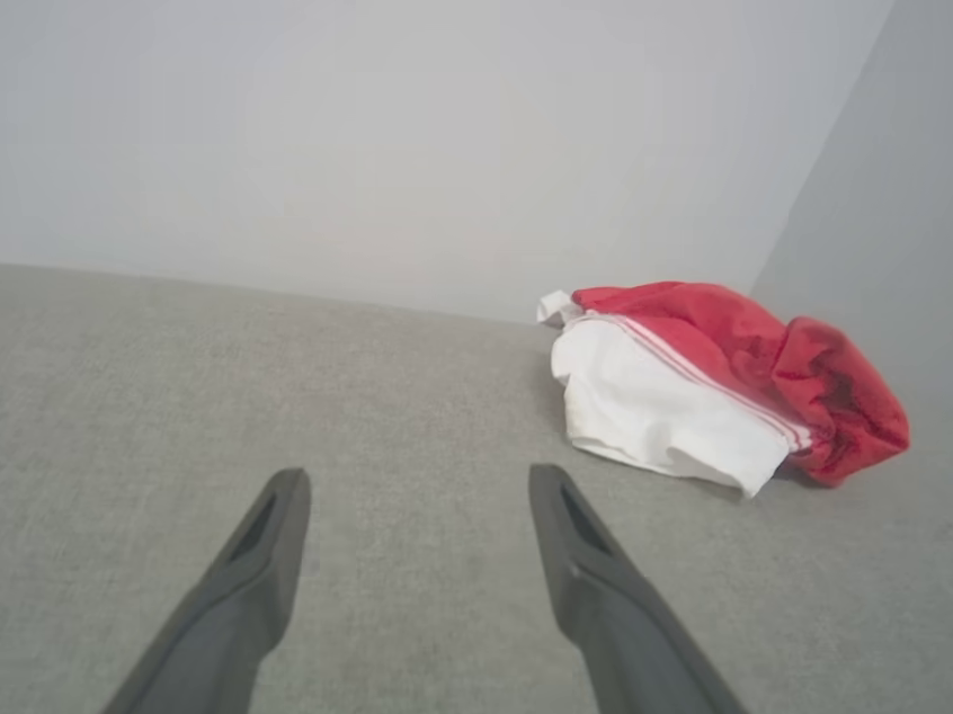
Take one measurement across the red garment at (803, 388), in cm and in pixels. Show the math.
Actual span ≈ 16.8 cm
Edge pixels: (662, 283), (893, 455)
Apparent span = √((893 - 662)² + (455 - 283)²) = 288 px
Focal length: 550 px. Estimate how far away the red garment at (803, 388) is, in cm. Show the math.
Distance from the camera = focal length · actual span / apparent span = 550 · 16.8 / 288 = 32.1 cm
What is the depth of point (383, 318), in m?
0.401
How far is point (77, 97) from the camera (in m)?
0.504
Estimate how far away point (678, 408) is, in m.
0.301
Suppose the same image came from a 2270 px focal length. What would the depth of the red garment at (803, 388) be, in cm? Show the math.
Distance from the camera = focal length · actual span / apparent span = 2270 · 16.8 / 288 = 132.4 cm
